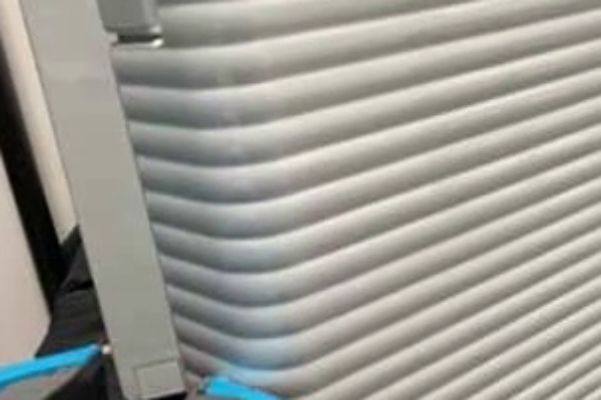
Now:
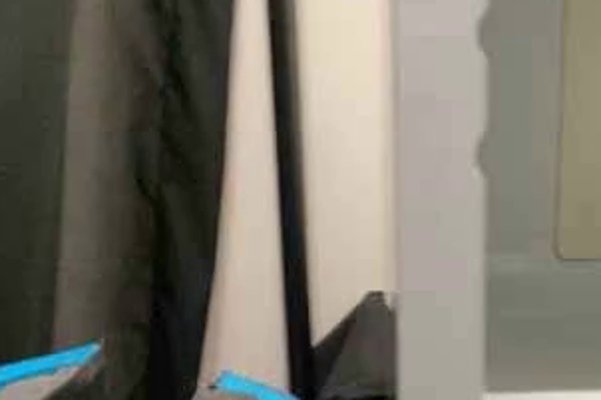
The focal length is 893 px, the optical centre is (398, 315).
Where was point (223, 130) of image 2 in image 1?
out of view
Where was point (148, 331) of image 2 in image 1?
out of view
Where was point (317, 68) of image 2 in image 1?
out of view
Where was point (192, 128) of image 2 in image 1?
out of view
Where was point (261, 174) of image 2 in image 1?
out of view
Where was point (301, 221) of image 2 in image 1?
[12, 104]
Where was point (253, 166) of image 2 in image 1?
out of view
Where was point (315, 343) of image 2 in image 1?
[60, 233]
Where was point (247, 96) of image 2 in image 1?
out of view
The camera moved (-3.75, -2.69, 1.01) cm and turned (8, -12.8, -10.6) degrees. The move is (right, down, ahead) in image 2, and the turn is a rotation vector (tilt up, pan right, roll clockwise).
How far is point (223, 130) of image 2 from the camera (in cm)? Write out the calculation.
Same point in image 1: out of view, so can't triangulate
Depth by eye: about 97.4 cm
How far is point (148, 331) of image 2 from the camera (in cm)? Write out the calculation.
Same point in image 1: out of view, so can't triangulate
Depth by eye: about 100.7 cm
